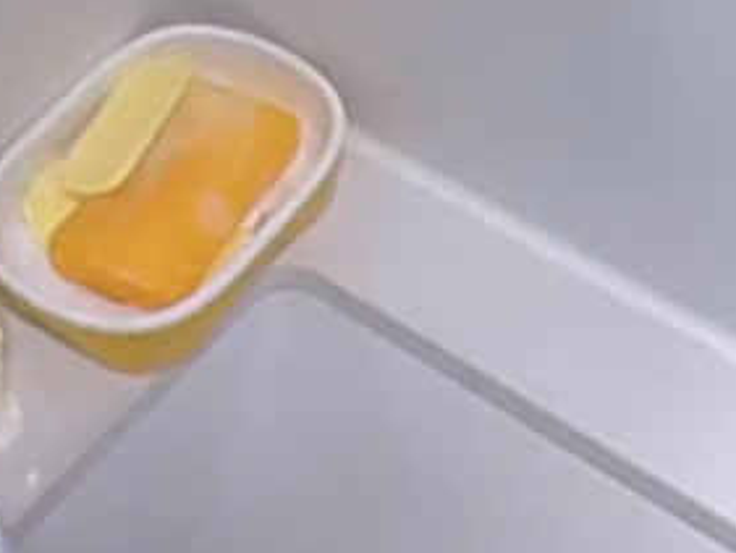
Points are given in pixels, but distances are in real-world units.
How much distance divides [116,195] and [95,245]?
20 mm

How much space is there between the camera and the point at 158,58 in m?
0.63

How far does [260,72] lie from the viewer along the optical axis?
2.062ft

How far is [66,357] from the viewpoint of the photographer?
58.3 cm

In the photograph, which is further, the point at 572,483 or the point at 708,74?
the point at 572,483

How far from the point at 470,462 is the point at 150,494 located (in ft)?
0.42

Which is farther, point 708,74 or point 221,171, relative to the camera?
point 221,171

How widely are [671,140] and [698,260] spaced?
0.05 m

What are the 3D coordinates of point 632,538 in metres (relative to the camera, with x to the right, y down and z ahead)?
(0.098, 0.098, 0.606)

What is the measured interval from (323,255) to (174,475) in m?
0.11

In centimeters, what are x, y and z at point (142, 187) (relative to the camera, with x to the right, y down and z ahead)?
(-8.2, -3.3, 58.8)

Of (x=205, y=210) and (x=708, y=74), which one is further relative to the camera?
(x=205, y=210)

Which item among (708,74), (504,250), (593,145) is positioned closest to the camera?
(708,74)

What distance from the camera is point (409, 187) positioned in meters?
0.64

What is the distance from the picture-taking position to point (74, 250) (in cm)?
58.4

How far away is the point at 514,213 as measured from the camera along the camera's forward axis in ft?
2.03

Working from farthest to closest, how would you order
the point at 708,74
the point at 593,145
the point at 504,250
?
the point at 504,250 → the point at 593,145 → the point at 708,74

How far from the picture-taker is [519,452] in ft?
2.02

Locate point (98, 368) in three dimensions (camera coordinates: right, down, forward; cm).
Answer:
(-9.9, 3.4, 58.9)

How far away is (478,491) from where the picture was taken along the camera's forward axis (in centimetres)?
62.3

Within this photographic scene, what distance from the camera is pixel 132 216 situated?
57.9 centimetres

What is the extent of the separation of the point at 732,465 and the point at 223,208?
0.21 metres

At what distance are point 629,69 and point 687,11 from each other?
1.49 inches
